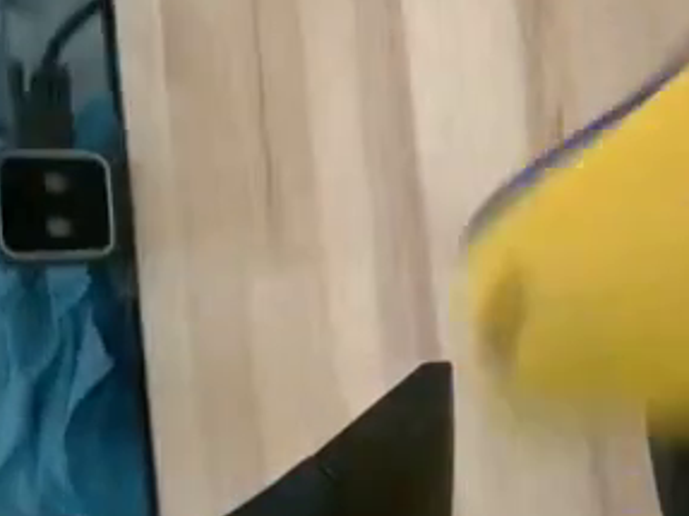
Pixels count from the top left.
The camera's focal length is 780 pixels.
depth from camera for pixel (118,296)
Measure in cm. ~35.8 cm
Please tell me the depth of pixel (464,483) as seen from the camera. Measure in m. ~0.193 m
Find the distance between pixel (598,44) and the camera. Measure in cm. ~15.3 cm
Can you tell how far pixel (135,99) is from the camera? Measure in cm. ~34.3 cm
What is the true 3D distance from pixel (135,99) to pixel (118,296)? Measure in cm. ~8.5 cm
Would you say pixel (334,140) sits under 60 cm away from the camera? yes
